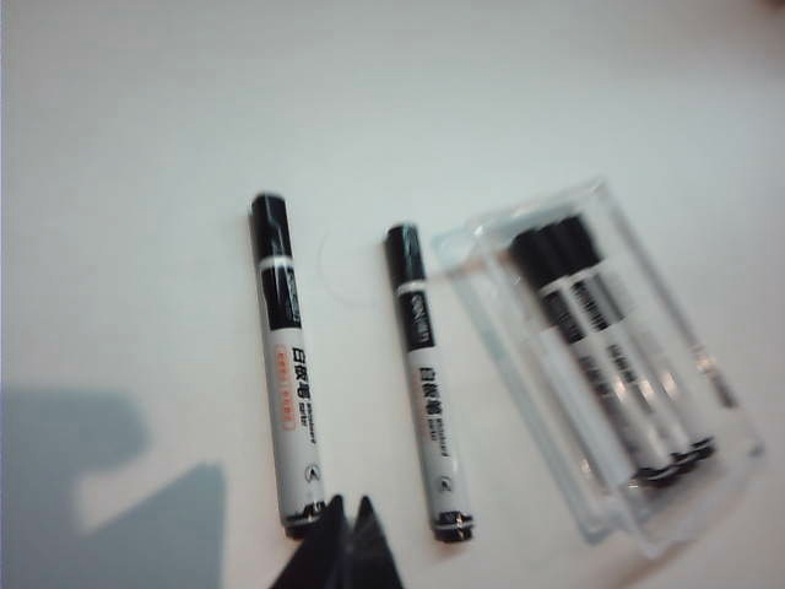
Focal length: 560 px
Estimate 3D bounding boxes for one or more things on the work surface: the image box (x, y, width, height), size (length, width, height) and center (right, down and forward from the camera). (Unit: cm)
clear plastic case: [434, 180, 329, 377], [19.1, 13.4, 2.1], [12.1, 2.9, 29.4] cm

